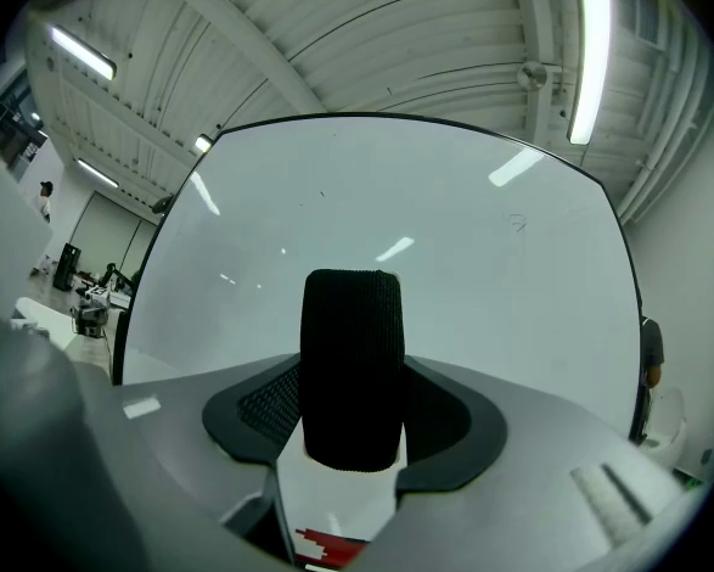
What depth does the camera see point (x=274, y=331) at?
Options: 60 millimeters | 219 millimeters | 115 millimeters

219 millimeters

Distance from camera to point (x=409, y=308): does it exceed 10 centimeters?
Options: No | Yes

Yes

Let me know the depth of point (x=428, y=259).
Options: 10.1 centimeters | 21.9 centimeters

21.9 centimeters

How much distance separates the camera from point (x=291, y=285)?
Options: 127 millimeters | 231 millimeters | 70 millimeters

231 millimeters

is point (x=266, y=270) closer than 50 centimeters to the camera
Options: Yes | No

Yes

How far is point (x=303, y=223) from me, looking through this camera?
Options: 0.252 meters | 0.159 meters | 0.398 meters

0.252 meters

